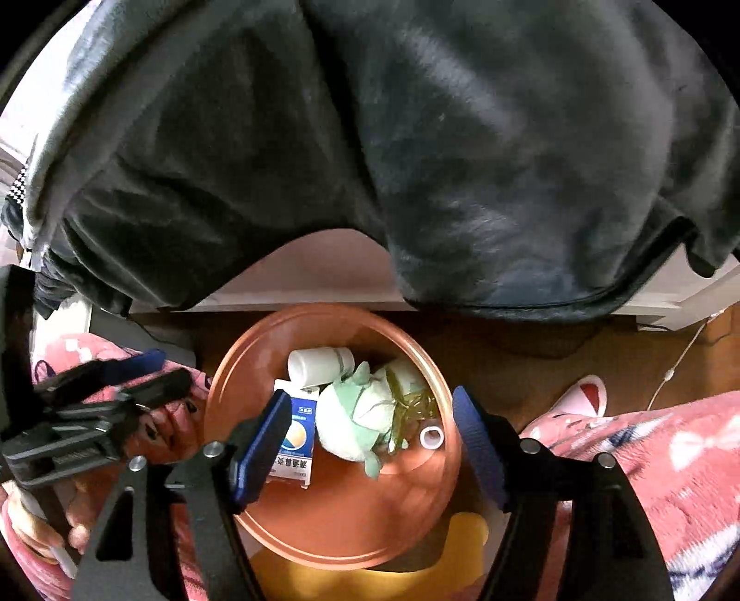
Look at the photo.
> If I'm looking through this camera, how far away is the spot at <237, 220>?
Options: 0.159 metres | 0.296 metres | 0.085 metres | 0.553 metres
0.159 metres
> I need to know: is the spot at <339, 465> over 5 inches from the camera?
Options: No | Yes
Yes
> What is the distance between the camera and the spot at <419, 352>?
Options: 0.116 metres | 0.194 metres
0.194 metres
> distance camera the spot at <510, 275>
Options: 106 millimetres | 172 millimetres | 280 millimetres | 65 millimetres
106 millimetres
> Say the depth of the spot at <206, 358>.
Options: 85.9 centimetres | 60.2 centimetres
60.2 centimetres
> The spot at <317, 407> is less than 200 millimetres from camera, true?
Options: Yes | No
No
